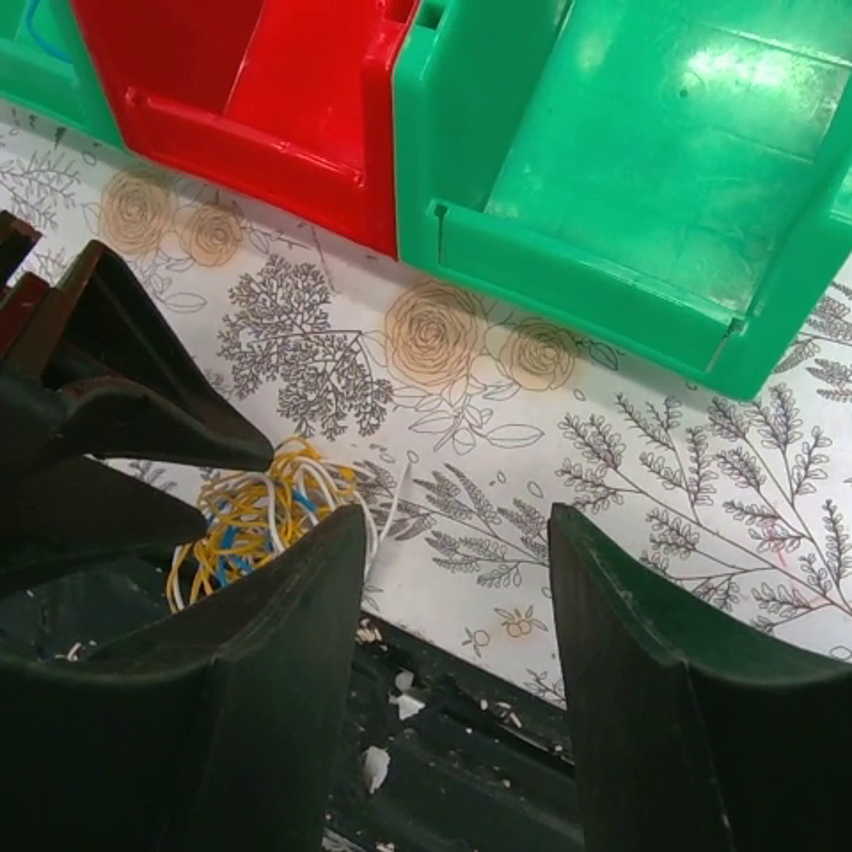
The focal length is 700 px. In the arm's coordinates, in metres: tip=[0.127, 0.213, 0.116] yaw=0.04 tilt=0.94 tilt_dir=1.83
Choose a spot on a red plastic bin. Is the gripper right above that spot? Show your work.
Red plastic bin: at (254, 96)
Where the gripper would land: (544, 498)
Error right in the picture ≈ -0.114 m
Error up in the picture ≈ 0.160 m
Picture right, in the arm's axes = (cos(yaw), sin(yaw)) = (cos(0.04), sin(0.04)) = (0.999, 0.040)
Picture up, in the arm's axes = (-sin(yaw), cos(yaw)) = (-0.040, 0.999)
Move = error right × picture right + error up × picture up = -0.114 × (0.999, 0.040) + 0.160 × (-0.040, 0.999) = (-0.120, 0.155) m
Target = tip + move = (0.127, 0.213) + (-0.120, 0.155) = (0.007, 0.368) m
Length of the move = √((-0.120)² + 0.155²) = 0.196 m
Lined up (within 0.02 m)? 0.196 ≥ 0.02, so no
